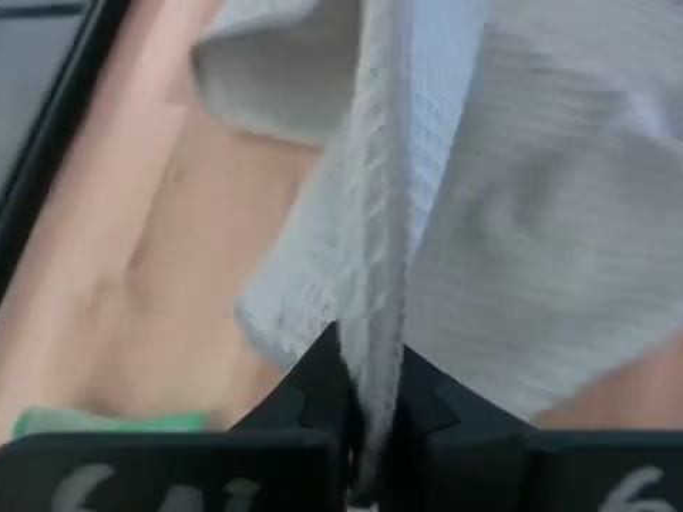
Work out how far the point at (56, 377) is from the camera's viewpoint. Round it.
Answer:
26 centimeters
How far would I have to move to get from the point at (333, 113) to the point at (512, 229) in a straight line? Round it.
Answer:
10 centimeters
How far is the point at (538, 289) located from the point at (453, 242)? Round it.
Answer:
4 centimeters
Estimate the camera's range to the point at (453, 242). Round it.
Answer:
21 centimeters
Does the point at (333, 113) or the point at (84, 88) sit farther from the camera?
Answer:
The point at (84, 88)
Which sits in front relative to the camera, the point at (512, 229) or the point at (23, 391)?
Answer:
The point at (512, 229)
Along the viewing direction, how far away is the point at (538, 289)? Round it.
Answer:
20 centimeters
